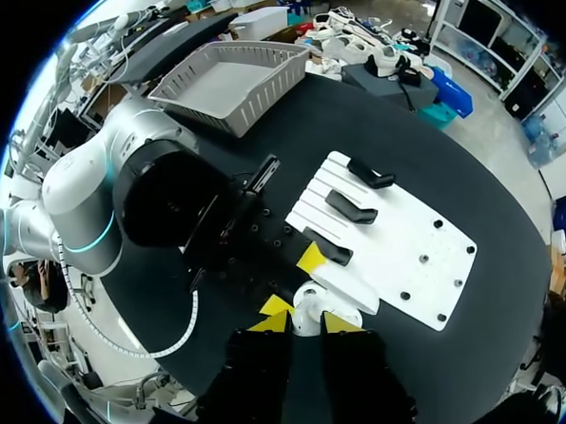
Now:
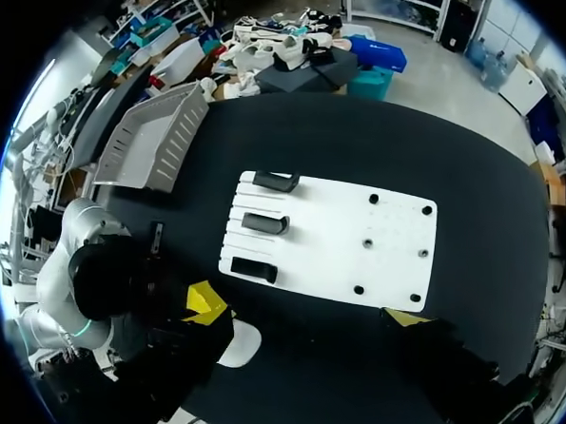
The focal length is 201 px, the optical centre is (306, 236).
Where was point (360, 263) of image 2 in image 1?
[413, 273]
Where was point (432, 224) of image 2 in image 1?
[469, 262]
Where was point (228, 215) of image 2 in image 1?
[306, 185]
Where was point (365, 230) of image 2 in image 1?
[424, 247]
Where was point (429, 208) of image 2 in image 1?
[472, 249]
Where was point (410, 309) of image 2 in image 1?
[433, 326]
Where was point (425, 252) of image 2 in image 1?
[460, 282]
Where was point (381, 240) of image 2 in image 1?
[433, 260]
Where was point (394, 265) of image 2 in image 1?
[435, 284]
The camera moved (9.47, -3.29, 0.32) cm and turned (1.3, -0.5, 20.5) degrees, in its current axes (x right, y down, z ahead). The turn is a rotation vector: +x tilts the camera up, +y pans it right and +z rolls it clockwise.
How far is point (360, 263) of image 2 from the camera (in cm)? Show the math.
Match in image 1: (413, 273)
Lens distortion: too large to triangulate
Depth by eye ≈ 25.1 cm
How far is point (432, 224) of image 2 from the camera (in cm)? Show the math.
Match in image 1: (469, 262)
Lens distortion: too large to triangulate
Depth by eye ≈ 24.2 cm
